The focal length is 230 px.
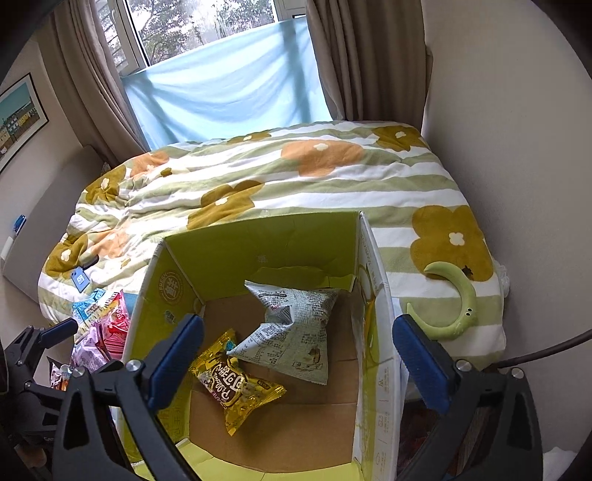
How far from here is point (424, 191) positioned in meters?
0.571

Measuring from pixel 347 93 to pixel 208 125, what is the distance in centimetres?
81.0

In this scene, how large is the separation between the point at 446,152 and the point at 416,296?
2.488ft

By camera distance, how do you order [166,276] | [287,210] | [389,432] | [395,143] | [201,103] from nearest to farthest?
[389,432] < [166,276] < [287,210] < [395,143] < [201,103]

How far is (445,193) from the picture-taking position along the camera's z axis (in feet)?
1.804

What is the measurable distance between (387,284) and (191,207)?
2.463 ft

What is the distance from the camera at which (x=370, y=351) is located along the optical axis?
18.1cm

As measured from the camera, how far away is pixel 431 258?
0.460m

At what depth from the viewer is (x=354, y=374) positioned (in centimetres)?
22.2

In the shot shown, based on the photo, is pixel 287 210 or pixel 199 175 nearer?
pixel 287 210

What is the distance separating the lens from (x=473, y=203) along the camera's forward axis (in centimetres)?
63.8

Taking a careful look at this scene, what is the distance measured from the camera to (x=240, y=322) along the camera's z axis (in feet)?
0.939

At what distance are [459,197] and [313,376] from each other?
634 mm

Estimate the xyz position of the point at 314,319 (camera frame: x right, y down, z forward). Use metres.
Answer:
(0.017, 0.067, 0.215)

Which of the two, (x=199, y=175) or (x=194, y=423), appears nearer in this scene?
(x=194, y=423)

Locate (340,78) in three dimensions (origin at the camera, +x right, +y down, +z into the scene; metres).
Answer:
(0.206, -0.807, 0.817)

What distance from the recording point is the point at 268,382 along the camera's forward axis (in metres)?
0.209

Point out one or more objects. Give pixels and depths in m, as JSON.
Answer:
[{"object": "gold foil snack packet", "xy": [237, 385], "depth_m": 0.203}, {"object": "newsprint-patterned pouch", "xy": [296, 333], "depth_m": 0.210}, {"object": "green-printed carton", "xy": [259, 244], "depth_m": 0.251}]
